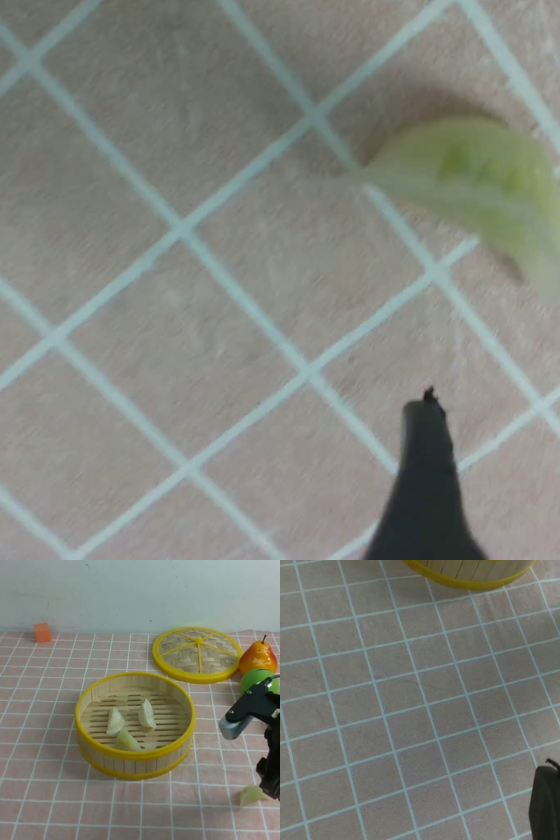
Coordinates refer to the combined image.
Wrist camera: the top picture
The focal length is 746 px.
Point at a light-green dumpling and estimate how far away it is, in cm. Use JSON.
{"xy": [477, 189], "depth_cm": 16.3}
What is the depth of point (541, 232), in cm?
17.6
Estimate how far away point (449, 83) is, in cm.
17.3
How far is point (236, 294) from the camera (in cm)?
18.4
